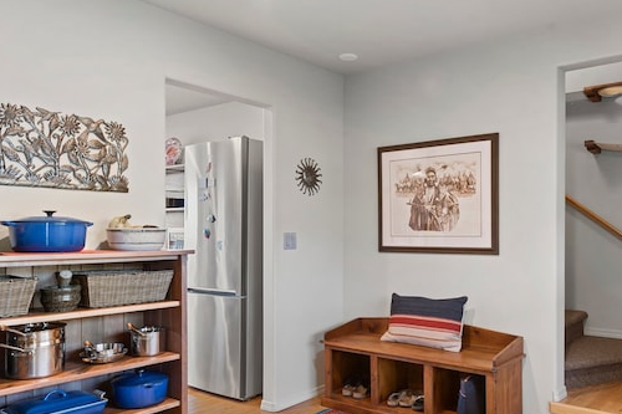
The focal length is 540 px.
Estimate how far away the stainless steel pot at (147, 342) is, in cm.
268.6
